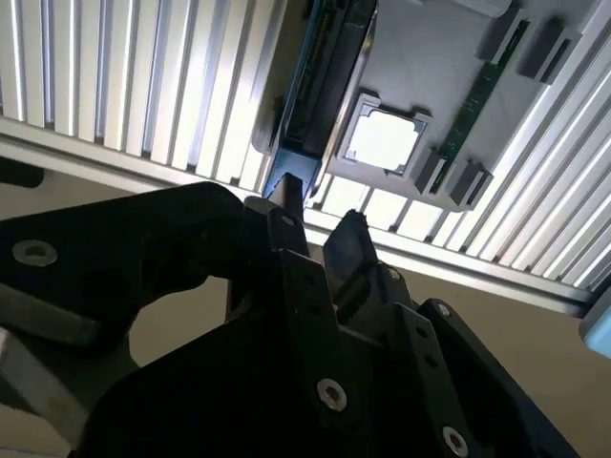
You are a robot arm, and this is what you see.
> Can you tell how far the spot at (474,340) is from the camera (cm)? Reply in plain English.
About 10.7 cm from the camera.
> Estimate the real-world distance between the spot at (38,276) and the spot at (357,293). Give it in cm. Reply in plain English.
It's about 8.3 cm.
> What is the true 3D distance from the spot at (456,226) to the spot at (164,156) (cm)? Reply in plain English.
roughly 27.8 cm
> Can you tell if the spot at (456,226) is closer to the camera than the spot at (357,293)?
no
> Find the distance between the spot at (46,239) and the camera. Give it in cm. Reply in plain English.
It's roughly 7.1 cm from the lens.
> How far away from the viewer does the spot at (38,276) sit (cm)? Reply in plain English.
About 6.4 cm from the camera.
